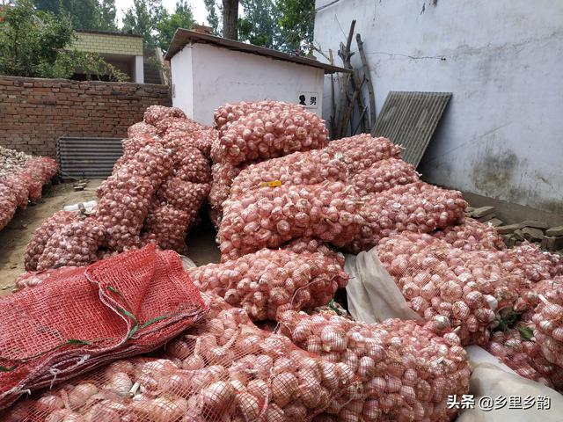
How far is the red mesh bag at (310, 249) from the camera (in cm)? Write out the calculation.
Edges: (283, 245), (344, 263)
Physical size ≈ 39.0 cm
Size in pixels = √((344 - 283)² + (263 - 245)²) = 64 px
Focal length ≈ 390 px
Depth = focal length · physical size / size in pixels = 390 · 39.0 / 64 = 237.7 cm
